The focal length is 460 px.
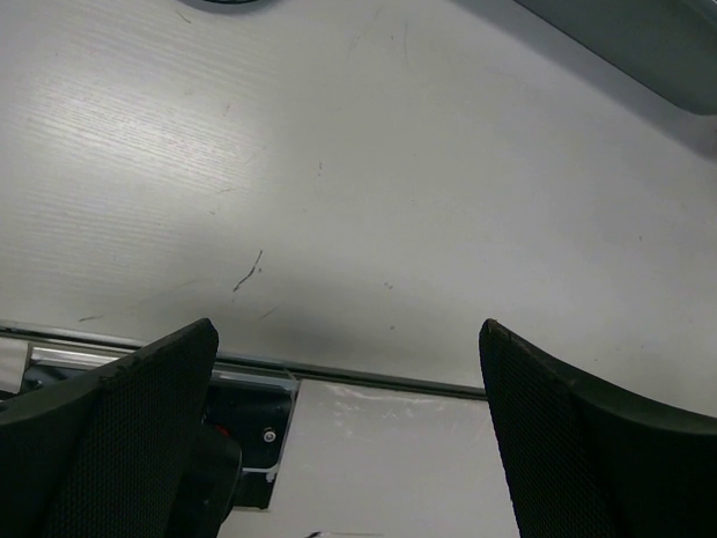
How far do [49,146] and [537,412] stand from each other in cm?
35.2

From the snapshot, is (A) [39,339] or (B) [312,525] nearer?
(A) [39,339]

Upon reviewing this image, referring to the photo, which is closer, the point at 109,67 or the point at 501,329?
the point at 501,329

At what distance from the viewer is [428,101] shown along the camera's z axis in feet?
1.291

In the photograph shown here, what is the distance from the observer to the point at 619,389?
86 millimetres

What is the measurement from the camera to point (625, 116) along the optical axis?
0.464 metres

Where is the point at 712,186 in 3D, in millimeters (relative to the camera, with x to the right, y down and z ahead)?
(413, -96, 519)

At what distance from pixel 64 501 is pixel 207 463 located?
0.636 ft

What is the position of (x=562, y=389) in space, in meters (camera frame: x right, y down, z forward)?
(0.040, 0.023, 0.087)

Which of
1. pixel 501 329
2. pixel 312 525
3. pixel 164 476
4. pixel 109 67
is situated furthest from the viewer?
pixel 312 525

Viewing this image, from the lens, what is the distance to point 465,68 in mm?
400

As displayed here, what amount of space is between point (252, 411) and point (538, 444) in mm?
328

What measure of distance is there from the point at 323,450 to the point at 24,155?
1.073 feet

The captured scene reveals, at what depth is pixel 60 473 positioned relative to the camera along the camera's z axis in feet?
0.239

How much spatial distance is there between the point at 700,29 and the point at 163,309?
46.5 centimetres

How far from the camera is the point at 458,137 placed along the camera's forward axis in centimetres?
40.7

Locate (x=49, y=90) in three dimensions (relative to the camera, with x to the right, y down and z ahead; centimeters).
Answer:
(-21.0, -12.1, 30.9)

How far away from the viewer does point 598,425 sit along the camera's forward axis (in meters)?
0.071

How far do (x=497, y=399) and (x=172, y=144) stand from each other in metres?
0.304

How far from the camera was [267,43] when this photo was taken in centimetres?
34.7

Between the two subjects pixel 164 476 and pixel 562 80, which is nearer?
pixel 164 476

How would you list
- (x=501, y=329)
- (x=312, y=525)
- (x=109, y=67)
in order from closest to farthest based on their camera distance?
1. (x=501, y=329)
2. (x=109, y=67)
3. (x=312, y=525)

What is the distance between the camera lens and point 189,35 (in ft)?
1.082
